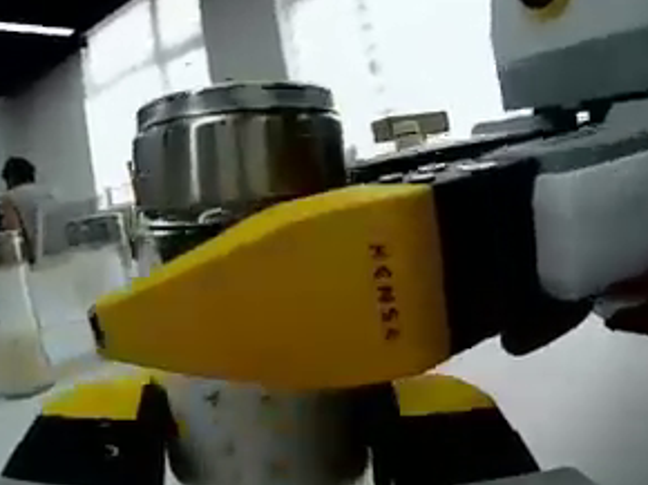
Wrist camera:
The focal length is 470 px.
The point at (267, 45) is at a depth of 274 cm.
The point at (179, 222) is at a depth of 8 cm.
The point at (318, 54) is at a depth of 262 cm.
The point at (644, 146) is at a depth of 7 cm.
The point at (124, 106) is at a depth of 365 cm.
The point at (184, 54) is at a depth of 317 cm.
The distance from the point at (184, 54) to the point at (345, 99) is 142 cm.
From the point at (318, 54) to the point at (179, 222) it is 277 cm.
